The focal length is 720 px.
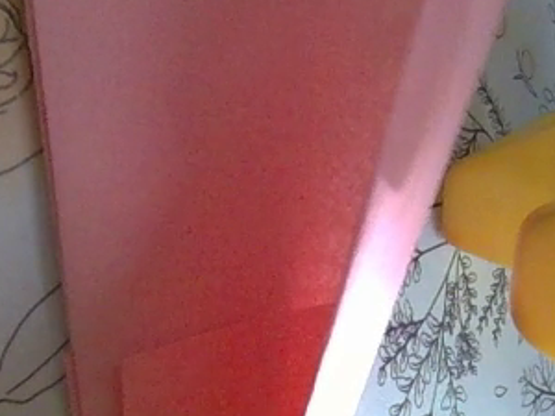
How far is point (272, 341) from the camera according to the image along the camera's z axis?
0.099 metres

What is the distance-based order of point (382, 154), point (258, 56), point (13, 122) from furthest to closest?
1. point (382, 154)
2. point (258, 56)
3. point (13, 122)

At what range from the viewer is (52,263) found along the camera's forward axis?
7.7 cm

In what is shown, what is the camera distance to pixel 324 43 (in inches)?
4.38

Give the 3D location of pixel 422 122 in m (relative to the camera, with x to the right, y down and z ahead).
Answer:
(0.026, -0.015, 0.132)

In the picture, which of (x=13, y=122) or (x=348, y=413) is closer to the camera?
(x=13, y=122)

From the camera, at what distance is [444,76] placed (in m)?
0.140

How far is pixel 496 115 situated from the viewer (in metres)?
0.158

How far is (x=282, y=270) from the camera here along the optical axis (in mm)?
101

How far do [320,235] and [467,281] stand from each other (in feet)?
0.161

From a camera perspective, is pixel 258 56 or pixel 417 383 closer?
pixel 258 56

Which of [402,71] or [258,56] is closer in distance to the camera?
[258,56]

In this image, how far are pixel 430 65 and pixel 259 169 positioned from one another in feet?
0.169

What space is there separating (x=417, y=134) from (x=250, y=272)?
49 millimetres

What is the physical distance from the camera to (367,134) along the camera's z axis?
118 mm

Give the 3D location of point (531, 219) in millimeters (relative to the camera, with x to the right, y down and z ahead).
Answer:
(28, 1, 79)

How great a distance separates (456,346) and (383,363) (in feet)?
0.083

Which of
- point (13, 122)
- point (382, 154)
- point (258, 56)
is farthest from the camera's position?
point (382, 154)

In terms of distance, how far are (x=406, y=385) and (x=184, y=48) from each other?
0.231 ft

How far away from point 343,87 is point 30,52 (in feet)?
0.168

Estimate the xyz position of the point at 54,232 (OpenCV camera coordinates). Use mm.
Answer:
(-24, 3, 78)

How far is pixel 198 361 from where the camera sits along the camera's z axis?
90 millimetres

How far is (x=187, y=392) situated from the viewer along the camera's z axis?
3.47 inches
